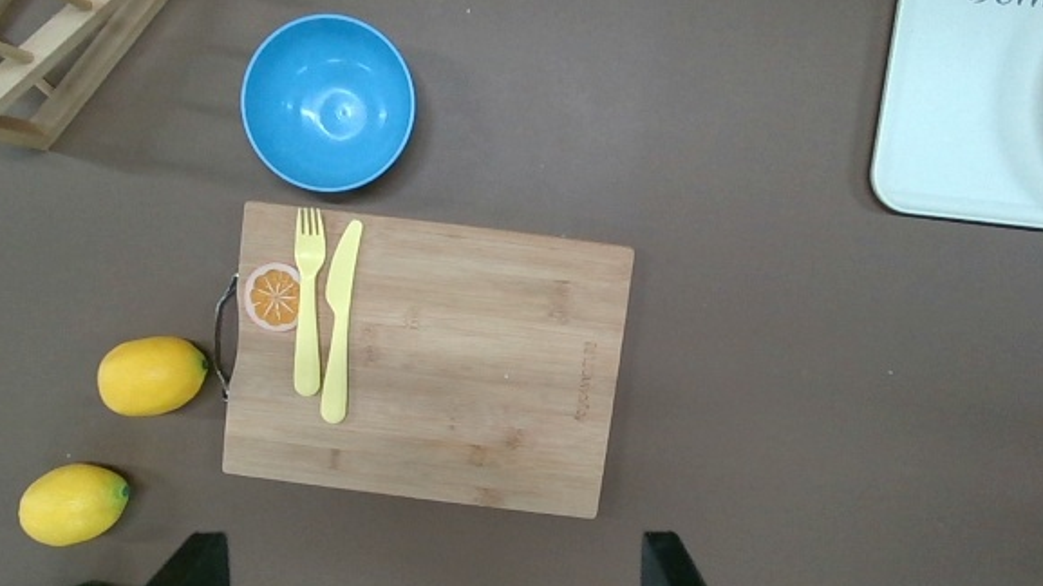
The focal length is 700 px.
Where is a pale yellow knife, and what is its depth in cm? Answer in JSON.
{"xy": [340, 279], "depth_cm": 58.5}
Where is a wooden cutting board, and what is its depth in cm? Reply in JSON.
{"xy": [485, 330], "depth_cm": 58.8}
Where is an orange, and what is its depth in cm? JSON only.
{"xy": [272, 284], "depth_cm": 58.9}
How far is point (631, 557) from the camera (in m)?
0.622
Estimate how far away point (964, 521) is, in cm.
61.4
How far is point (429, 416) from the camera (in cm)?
59.8
